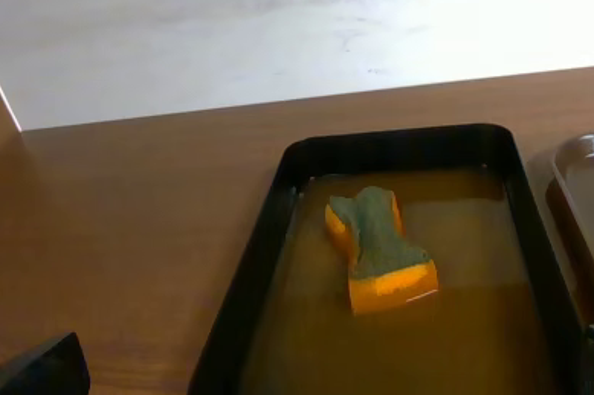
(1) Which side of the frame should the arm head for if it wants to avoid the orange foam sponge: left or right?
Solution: Left.
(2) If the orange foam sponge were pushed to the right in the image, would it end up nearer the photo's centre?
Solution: No.
